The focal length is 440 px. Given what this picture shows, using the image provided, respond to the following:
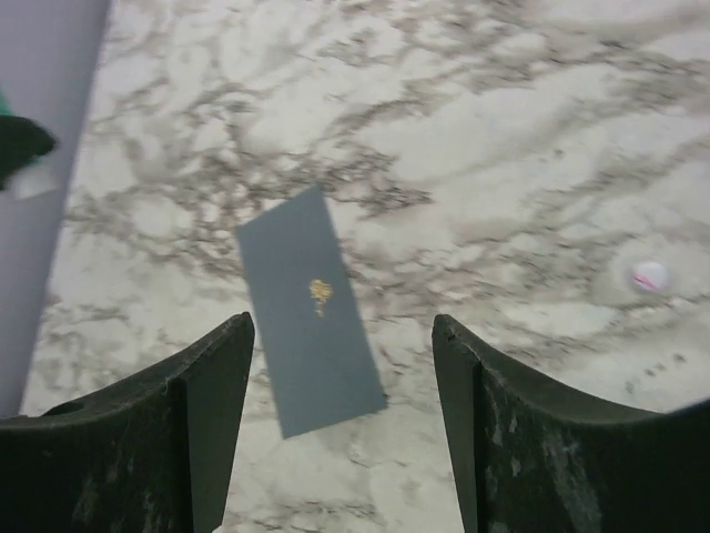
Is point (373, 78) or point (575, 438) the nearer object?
point (575, 438)

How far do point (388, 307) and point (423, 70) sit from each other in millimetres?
220

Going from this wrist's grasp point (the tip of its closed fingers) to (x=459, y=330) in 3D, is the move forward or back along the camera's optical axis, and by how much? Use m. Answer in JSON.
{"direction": "back", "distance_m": 0.020}

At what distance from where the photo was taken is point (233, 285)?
18.10 inches

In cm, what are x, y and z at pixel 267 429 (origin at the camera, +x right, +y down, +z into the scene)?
(-8.6, 15.2, 41.3)

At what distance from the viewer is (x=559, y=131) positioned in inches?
13.31

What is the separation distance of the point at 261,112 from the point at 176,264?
199mm

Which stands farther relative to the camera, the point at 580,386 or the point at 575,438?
the point at 580,386

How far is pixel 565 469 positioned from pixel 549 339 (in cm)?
28.8

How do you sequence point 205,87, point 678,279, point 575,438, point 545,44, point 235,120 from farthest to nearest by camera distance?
point 205,87
point 235,120
point 545,44
point 678,279
point 575,438

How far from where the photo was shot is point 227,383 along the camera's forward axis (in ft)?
0.401

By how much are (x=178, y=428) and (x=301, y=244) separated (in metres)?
0.345

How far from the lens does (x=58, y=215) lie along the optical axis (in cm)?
65.3

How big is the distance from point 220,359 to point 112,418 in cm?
4.6

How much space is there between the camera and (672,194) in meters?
0.298

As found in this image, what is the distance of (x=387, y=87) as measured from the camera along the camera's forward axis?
0.415m

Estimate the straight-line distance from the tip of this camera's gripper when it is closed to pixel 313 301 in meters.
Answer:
0.266

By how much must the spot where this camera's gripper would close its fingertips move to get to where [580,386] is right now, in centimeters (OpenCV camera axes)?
(16.3, 6.3, 15.5)

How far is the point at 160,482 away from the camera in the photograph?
81mm

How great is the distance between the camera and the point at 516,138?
1.155ft

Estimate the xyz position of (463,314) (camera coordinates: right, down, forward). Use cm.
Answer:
(8.4, 3.6, 34.9)

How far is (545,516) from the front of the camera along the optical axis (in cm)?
6.7

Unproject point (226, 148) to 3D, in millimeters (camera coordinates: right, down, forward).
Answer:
(-151, -139, 497)

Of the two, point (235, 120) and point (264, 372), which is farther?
point (235, 120)

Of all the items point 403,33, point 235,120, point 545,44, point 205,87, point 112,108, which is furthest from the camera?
point 112,108

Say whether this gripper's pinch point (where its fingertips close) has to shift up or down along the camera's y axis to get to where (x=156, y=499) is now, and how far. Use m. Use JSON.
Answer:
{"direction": "down", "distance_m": 0.023}

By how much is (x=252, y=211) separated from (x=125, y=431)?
0.411m
